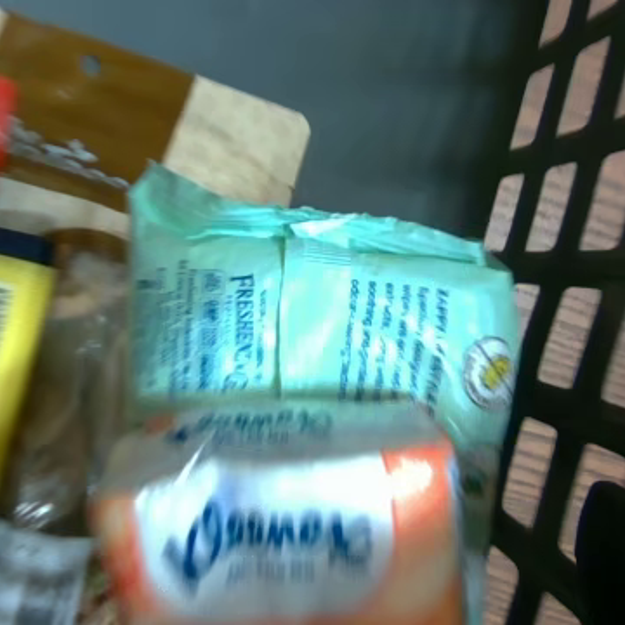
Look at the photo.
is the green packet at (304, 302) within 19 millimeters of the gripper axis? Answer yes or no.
No
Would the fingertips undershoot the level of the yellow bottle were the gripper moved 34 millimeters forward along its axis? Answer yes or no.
Yes
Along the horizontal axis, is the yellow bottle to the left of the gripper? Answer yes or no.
Yes
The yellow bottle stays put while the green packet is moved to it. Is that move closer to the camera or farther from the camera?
farther
